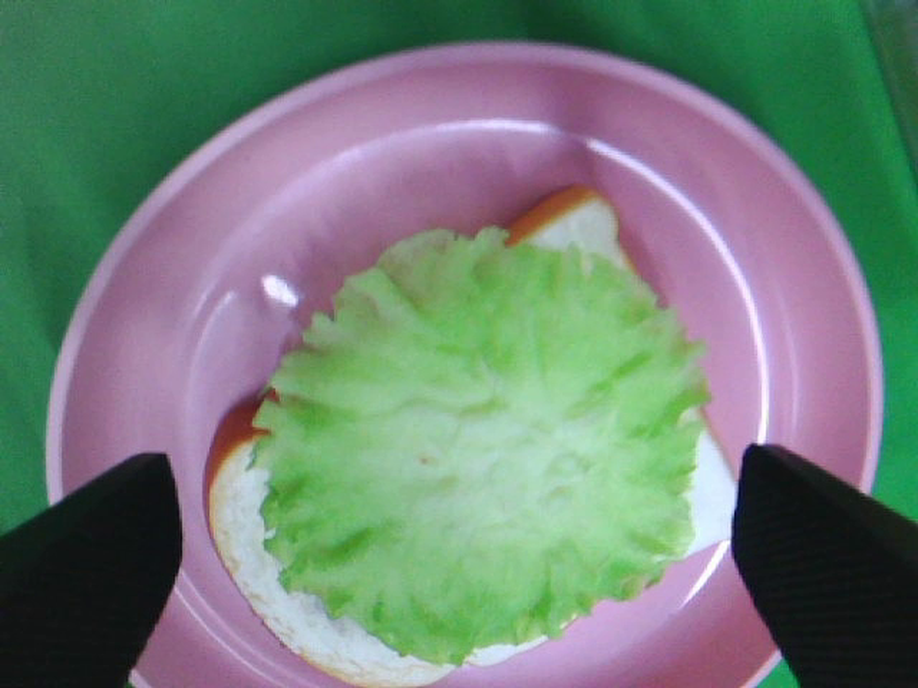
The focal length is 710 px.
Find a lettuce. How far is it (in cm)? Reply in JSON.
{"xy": [476, 450], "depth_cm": 18.2}
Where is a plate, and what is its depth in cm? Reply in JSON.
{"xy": [393, 146], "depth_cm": 17.2}
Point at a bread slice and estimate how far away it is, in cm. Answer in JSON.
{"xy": [575, 215], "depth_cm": 17.3}
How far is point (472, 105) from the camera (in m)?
0.17
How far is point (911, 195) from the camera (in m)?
0.20
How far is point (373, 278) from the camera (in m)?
0.17
